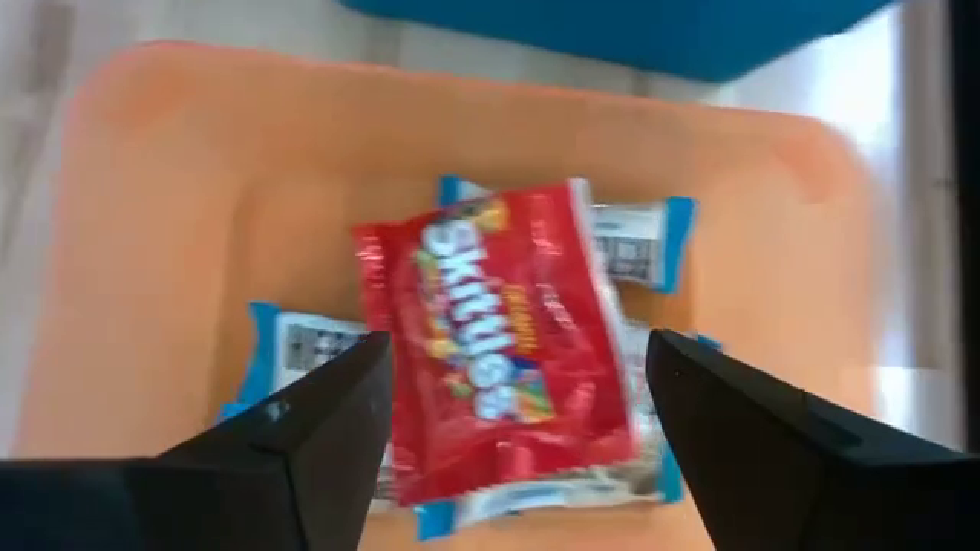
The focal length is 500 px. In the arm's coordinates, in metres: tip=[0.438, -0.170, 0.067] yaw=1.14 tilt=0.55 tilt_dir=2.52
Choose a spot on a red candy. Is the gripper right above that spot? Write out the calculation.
Red candy: pixel (484, 283)
Going straight down, the gripper lands at: (515, 358)
Error right in the image ≈ -0.008 m
Error up in the image ≈ 0.019 m
Image right, in the arm's axes = (cos(yaw), sin(yaw)) = (cos(1.14), sin(1.14)) = (0.418, 0.909)
Image up, in the arm's axes = (-sin(yaw), cos(yaw)) = (-0.909, 0.418)
Move = error right * image right + error up * image up = -0.008 * (0.418, 0.909) + 0.019 * (-0.909, 0.418) = (-0.021, 0.001) m
Target = tip + move = (0.438, -0.170) + (-0.021, 0.001) = (0.417, -0.169) m
Length of the move = sqrt((-0.021)^2 + 0.001^2) = 0.021 m
Lined up (within 0.02 m)? 0.021 >= 0.02, so no
